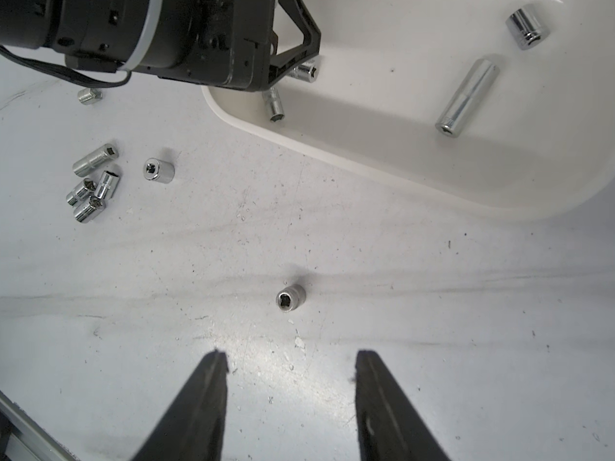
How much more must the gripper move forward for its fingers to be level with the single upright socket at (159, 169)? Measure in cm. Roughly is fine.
The forward offset of the single upright socket at (159, 169) from the gripper's fingertips along the approach axis is 21 centimetres.
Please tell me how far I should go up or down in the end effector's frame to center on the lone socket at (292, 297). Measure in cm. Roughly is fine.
For the arm to point straight at the lone socket at (292, 297), its up/down shift in gripper coordinates is 8 centimetres down.
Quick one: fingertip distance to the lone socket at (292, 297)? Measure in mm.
From the end effector fingertips to the lone socket at (292, 297) it is 140 millimetres.
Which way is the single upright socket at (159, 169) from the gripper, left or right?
Relative to my fingers, the single upright socket at (159, 169) is on my left.
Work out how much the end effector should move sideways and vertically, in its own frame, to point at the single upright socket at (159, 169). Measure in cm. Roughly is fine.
In the gripper frame, pointing the fingers straight at the single upright socket at (159, 169) calls for a shift of 12 centimetres left and 3 centimetres down.
